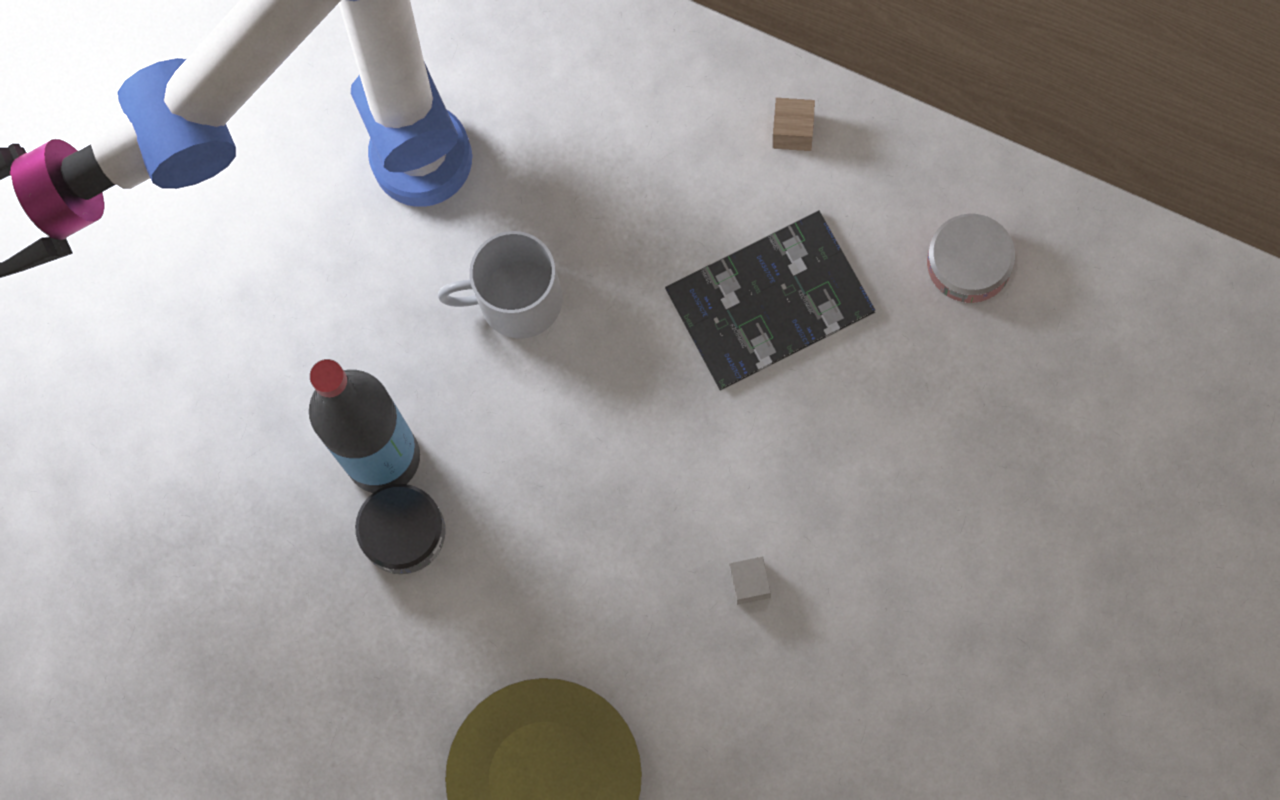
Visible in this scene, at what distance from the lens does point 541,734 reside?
2180 mm

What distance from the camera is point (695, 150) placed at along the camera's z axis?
91.74 inches

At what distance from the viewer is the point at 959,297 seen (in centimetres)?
225.7

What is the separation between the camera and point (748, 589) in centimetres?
218.3

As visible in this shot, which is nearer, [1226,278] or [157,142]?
[157,142]

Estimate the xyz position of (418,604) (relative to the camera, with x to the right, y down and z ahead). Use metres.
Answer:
(-0.217, 0.200, 2.223)

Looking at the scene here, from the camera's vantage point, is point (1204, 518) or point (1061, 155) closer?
point (1204, 518)

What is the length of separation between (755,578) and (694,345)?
0.250 m

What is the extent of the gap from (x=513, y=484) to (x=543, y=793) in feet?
1.000

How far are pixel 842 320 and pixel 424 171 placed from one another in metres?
0.446

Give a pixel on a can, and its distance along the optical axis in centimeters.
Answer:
[400, 529], 220.7 centimeters

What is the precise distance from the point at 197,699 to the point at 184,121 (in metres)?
0.591

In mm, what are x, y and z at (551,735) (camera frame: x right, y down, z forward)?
(-85, 322, 2179)

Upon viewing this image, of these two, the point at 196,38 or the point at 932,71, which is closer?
the point at 196,38

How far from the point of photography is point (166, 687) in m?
2.215

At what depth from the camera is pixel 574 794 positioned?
216.3 cm

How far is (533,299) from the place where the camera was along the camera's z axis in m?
2.293

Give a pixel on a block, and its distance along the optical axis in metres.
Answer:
(750, 580), 2.185 metres

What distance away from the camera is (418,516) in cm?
221.0
